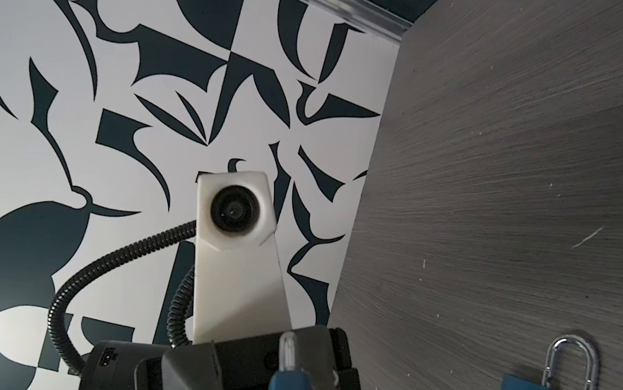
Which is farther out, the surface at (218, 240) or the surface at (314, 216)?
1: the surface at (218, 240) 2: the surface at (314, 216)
2

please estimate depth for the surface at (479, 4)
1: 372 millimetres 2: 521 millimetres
2

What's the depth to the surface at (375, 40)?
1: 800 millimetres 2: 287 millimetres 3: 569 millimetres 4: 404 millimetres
1

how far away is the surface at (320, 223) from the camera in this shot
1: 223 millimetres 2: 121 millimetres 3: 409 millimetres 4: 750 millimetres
4

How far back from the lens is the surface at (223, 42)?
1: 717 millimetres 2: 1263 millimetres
1

